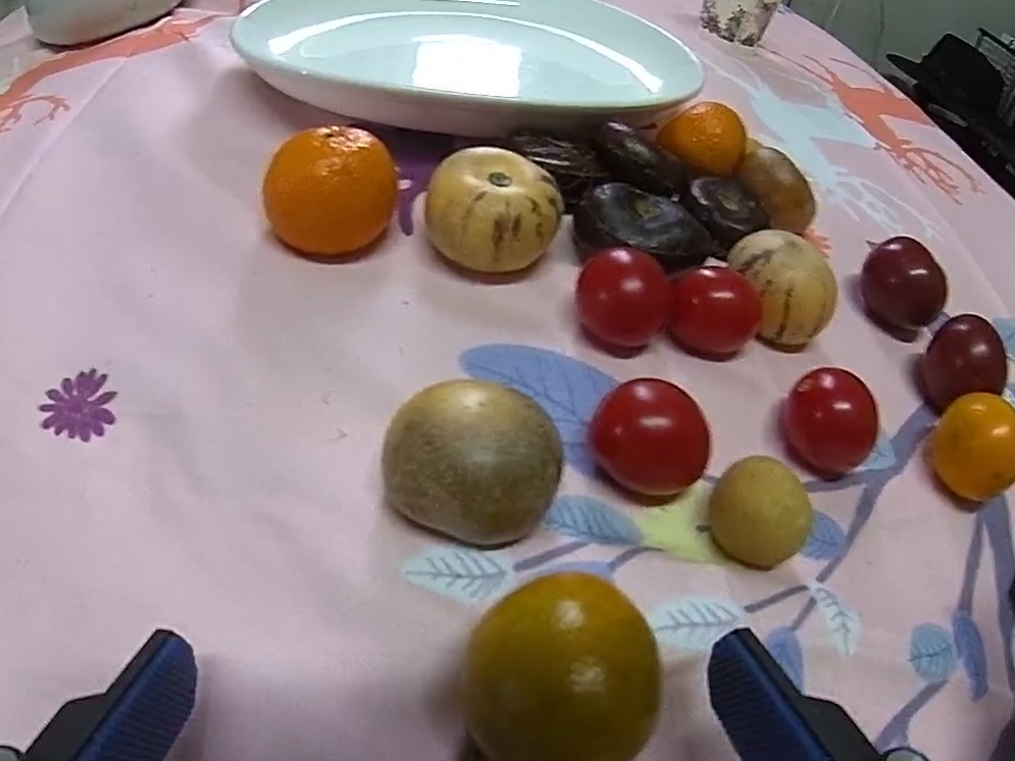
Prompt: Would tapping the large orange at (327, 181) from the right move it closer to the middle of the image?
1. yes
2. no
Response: 2

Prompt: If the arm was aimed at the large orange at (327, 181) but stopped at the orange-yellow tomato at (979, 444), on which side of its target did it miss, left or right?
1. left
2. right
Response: 2

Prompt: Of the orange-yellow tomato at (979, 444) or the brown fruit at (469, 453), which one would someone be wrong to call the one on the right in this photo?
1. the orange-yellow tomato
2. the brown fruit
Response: 2

